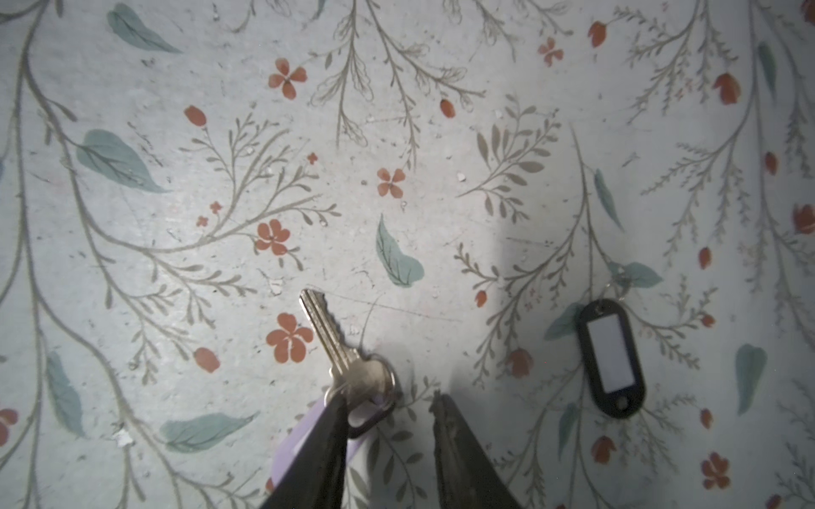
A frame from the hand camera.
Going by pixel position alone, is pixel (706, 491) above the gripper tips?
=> no
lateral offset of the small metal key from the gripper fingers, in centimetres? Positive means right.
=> -1.0
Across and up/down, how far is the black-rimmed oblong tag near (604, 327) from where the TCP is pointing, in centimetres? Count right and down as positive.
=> (9.2, -0.4)
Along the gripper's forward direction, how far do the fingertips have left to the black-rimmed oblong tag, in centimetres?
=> 3.2
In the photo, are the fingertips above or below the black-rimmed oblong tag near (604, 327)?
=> below
